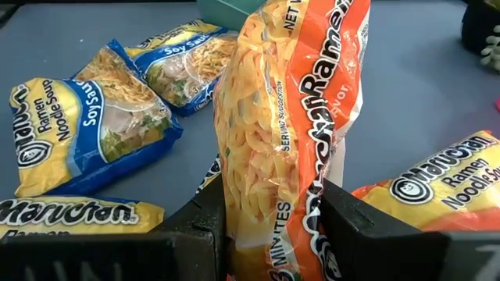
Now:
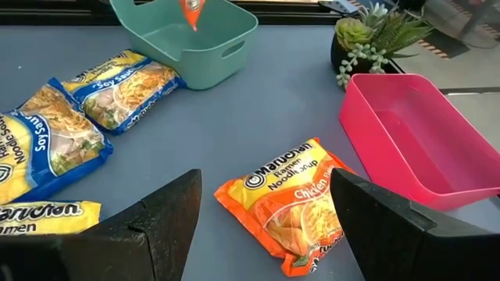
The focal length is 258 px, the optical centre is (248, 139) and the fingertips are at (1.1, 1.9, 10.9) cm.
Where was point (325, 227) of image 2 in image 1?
out of view
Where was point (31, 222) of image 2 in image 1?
[64, 228]
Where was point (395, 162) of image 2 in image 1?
out of view
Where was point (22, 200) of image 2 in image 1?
[58, 192]
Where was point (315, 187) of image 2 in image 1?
out of view
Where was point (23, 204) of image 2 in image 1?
[59, 199]
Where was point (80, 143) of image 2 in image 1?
[140, 118]
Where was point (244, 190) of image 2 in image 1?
[395, 204]
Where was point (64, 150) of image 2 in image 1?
[119, 126]
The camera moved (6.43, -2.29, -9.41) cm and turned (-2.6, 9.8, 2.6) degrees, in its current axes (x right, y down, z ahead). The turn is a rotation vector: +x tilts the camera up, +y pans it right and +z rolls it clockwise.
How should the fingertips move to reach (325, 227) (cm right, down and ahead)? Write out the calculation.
In image 1: out of view, so can't triangulate
Depth ~ 23.7 cm
Right of the camera = (x - centre x) * depth / focal length = (325 - 248) * 23.7 / 258 = 7.1 cm
Down from the camera = (y - centre y) * depth / focal length = (227 - 139) * 23.7 / 258 = 8.1 cm
Offset = (right, down, depth) - fingertips = (7.1, 8.1, 23.7) - (1.1, 1.9, 10.9) = (6.0, 6.2, 12.8) cm
Would the fingertips close on that exact spot? no
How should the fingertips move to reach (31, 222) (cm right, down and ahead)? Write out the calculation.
In image 1: (64, 228)
Lens distortion: small
Corrected for the turn = (64, 228) rotated by (2.6, -9.8, -2.6) degrees = (-4, 238)
Shift in x = -4 - 31 = -35 px
Pixels from centre = -4 - 248 = -252 px
Depth = (focal length * move right - pixels from centre * move ahead) / shift = (258 * 6.43 - (-252) * (-9.41)) / (-35) = (1658.94 - 2371.32) / (-35) = -712.38 / (-35) = 20.4 cm
Right of the camera ~ -17.4 cm
Down from the camera ~ 6.6 cm
Offset = (right, down, depth) - fingertips = (-17.4, 6.6, 20.4) - (1.1, 1.9, 10.9) = (-18.5, 4.7, 9.5) cm
Would the fingertips close on that exact spot? no
